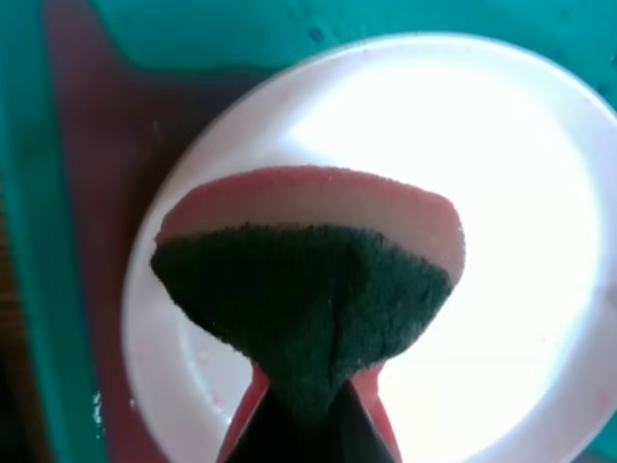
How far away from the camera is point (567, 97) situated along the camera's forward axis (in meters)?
0.159

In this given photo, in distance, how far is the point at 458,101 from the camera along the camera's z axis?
153 millimetres

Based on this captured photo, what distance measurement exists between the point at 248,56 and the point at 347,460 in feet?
0.399

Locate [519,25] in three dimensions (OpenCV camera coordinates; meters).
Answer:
(0.071, -0.069, 0.151)

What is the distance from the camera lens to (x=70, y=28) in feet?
0.437

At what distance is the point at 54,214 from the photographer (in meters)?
0.143

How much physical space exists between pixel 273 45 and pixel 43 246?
97 mm

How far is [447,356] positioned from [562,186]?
7.9cm

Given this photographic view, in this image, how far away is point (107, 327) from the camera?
16.0 centimetres

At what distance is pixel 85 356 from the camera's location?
160 millimetres

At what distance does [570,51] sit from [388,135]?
7.0cm

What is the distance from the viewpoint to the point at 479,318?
178 mm

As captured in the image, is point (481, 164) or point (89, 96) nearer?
point (89, 96)

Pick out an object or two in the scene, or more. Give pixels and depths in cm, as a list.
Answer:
- pink sponge [307,293]: 8.6 cm

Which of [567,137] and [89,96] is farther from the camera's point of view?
[567,137]

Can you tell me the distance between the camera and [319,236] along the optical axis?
0.088m

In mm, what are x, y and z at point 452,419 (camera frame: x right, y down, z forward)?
(62, 81, 192)

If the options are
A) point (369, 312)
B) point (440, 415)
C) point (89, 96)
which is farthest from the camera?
point (440, 415)
